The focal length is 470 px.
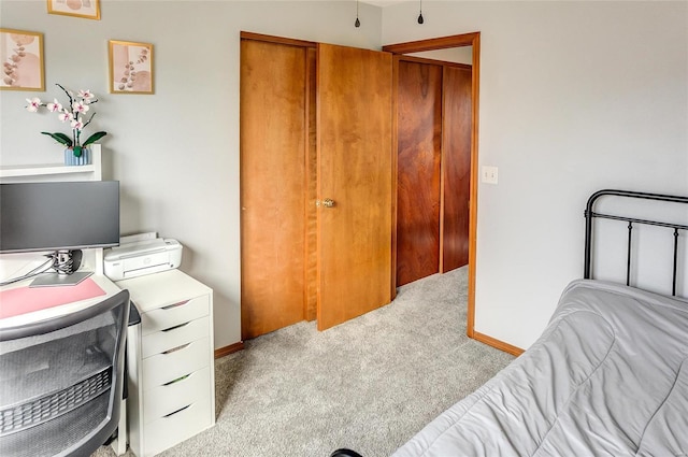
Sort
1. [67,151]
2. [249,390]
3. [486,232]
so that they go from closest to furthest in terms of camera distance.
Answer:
1. [67,151]
2. [249,390]
3. [486,232]

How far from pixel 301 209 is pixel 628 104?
202 centimetres

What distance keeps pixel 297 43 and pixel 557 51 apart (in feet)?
5.10

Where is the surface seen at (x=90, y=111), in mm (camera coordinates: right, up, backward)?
(-1212, 561, -2271)

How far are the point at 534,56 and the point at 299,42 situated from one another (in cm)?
144

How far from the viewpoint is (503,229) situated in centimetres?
297

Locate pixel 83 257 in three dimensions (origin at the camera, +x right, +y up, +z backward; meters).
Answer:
(-1.27, -0.14, -2.32)

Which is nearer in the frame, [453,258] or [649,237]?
[649,237]

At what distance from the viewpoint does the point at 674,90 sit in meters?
2.19

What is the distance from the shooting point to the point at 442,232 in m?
4.58

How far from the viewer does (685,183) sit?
7.17 ft

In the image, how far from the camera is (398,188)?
162 inches

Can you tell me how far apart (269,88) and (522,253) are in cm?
188

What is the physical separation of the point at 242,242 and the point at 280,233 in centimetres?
28

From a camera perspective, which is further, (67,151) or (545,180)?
(545,180)

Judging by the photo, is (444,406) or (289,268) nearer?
(444,406)

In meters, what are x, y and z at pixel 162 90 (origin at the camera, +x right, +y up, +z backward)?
(-0.95, 0.72, -2.50)

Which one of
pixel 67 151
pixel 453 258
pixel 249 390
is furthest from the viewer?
pixel 453 258

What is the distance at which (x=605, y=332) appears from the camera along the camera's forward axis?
189 cm

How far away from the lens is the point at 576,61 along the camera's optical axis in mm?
2521

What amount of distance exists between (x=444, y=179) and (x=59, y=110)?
10.8 ft

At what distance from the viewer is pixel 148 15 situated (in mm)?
2400

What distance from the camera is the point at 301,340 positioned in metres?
3.15
